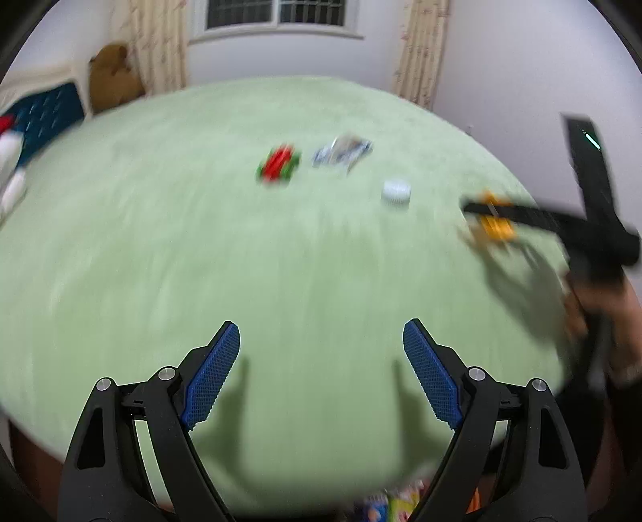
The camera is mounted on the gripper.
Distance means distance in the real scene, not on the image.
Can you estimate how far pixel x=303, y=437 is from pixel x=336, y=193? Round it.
The 3D distance between pixel x=336, y=193 and pixel x=303, y=437 comes to 24 centimetres.
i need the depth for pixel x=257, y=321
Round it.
The photo places pixel x=257, y=321 at a depth of 17 centimetres.
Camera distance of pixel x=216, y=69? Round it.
Pixel x=216, y=69 sits 149 centimetres from the camera.
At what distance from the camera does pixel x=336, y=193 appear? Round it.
From where the picture was taken, pixel x=336, y=193 is about 28 centimetres away.
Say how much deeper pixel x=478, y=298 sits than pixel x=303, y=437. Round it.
Pixel x=478, y=298 is farther from the camera than pixel x=303, y=437 by 7 centimetres.
